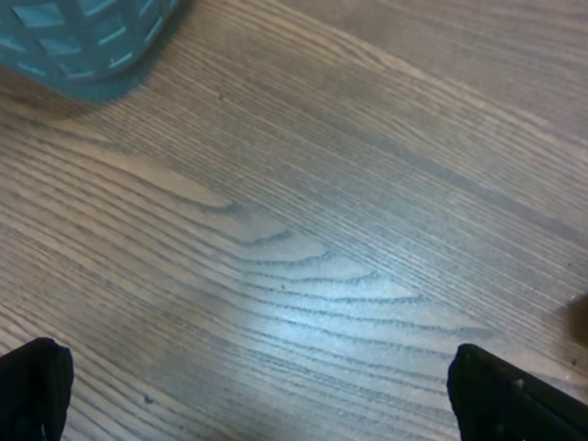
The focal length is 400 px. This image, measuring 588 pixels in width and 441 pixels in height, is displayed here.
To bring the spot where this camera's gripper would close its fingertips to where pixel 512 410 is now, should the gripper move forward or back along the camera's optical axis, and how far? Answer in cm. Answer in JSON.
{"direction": "back", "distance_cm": 1.7}

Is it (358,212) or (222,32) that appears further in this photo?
(222,32)

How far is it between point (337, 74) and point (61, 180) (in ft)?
0.677

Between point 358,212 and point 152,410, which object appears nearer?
point 152,410

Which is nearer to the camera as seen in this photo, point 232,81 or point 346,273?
point 346,273

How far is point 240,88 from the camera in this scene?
0.282 metres

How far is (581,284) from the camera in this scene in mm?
276

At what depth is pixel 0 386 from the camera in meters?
0.068

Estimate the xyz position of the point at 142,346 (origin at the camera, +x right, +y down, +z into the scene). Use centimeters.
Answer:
(-8.9, 7.4, 22.6)

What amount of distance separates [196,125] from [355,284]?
0.150 metres

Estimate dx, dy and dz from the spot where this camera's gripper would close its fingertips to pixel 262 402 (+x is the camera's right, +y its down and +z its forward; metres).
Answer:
(-0.008, 0.071, 0.133)

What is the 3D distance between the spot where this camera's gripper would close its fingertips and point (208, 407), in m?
0.152

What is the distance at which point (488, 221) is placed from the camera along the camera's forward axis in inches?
10.99

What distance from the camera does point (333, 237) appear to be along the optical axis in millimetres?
261

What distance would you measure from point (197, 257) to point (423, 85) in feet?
0.680

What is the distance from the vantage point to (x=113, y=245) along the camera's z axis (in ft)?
0.786

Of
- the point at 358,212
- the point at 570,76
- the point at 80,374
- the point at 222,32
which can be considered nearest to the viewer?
the point at 80,374

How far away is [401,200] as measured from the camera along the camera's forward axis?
275 mm

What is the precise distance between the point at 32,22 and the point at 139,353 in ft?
0.584

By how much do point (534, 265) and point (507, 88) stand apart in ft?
0.440

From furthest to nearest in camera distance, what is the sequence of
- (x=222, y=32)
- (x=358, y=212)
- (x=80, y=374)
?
(x=222, y=32) → (x=358, y=212) → (x=80, y=374)

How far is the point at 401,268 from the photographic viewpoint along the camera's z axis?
0.262 metres

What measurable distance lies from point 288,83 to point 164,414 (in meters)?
0.231

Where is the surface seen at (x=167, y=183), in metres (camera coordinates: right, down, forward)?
(-0.084, -0.025, 0.255)

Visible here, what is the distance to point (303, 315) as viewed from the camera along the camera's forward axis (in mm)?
245

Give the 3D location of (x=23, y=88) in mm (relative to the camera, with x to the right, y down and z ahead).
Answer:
(-188, -92, 259)

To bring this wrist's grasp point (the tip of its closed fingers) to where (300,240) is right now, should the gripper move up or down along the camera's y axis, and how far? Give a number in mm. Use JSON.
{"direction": "up", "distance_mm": 21}
